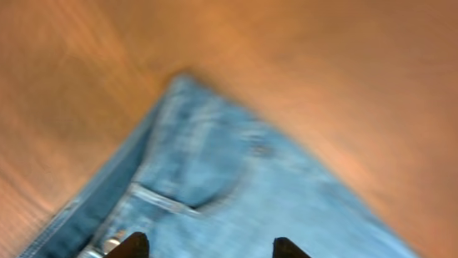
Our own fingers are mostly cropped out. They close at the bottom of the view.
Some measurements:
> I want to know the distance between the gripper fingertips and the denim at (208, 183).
19.7 centimetres
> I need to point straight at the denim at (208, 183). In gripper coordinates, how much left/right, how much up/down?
left 0.4 centimetres; down 8.8 centimetres
